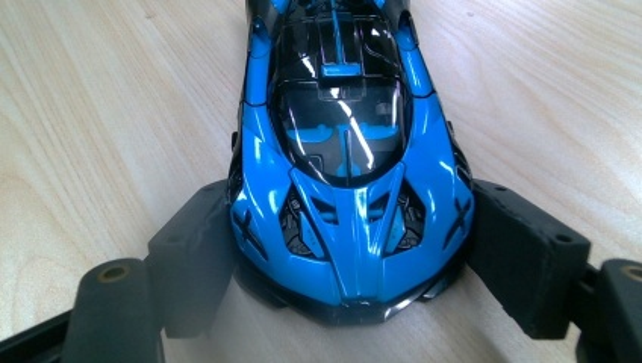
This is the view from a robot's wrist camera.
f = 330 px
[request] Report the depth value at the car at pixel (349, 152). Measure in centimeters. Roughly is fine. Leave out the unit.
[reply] 8
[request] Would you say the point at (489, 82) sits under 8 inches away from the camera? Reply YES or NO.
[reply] YES
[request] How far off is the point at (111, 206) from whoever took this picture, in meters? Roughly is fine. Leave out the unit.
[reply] 0.11
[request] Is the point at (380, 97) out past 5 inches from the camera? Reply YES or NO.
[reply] NO
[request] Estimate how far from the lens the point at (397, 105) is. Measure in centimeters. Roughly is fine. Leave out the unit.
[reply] 9
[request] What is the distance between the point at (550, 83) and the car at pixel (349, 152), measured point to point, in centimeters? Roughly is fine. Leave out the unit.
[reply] 11
